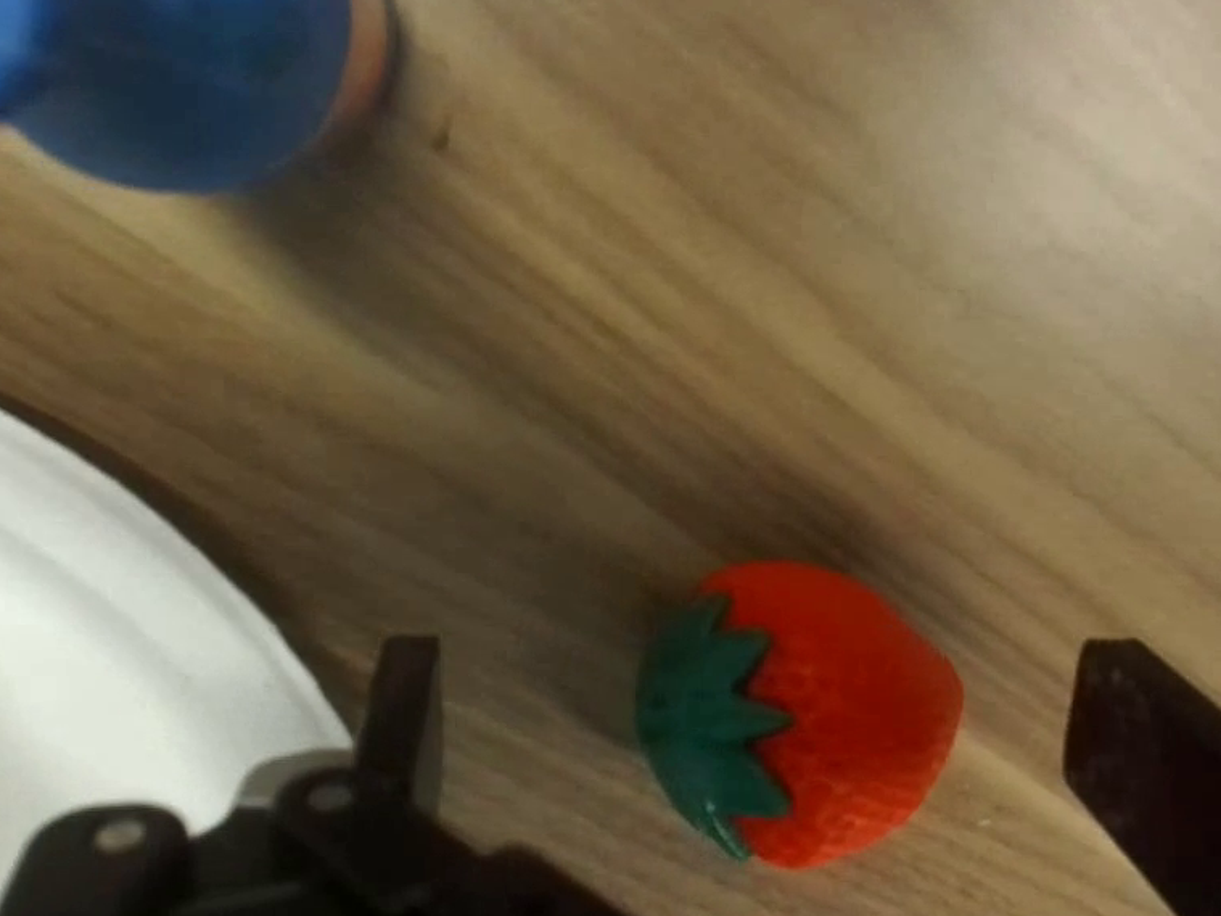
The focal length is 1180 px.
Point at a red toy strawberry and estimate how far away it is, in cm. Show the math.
Pixel: (855, 701)
Opposite edges: (676, 610), (905, 822)
Size in pixels = sqrt((905 - 676)**2 + (822 - 610)**2) = 312 px
Real size ~ 4.4 cm
Depth = focal length * real size / size in pixels = 1180 * 4.4 / 312 = 16.6 cm
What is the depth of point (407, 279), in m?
0.18
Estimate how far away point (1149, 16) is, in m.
0.17
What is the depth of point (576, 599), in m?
0.20
